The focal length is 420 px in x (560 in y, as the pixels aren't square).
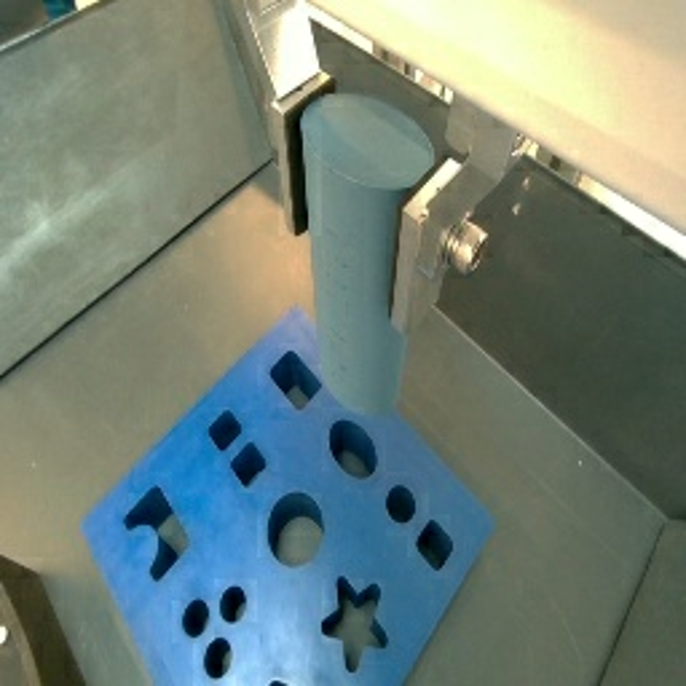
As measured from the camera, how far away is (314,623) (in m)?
0.289

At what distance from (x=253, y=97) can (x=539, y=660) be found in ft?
1.838

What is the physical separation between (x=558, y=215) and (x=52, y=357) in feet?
1.649

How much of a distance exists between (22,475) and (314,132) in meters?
0.419

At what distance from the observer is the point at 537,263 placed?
35.2cm

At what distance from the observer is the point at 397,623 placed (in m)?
0.288

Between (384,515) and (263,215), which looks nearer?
(384,515)

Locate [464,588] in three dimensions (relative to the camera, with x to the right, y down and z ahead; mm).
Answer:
(107, 152, 343)

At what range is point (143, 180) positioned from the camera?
49.7cm

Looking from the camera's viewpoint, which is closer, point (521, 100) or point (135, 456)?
point (521, 100)

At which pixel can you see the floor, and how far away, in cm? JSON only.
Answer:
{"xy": [537, 569], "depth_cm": 34.7}

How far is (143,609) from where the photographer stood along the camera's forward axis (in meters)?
0.293

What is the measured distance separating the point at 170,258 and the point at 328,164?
442mm

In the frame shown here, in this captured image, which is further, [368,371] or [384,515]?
[384,515]

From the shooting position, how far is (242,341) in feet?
1.486

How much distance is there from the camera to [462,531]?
1.030 feet

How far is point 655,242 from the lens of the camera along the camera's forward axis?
282 mm

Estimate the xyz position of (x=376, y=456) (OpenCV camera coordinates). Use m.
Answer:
(0.034, 0.070, 0.343)
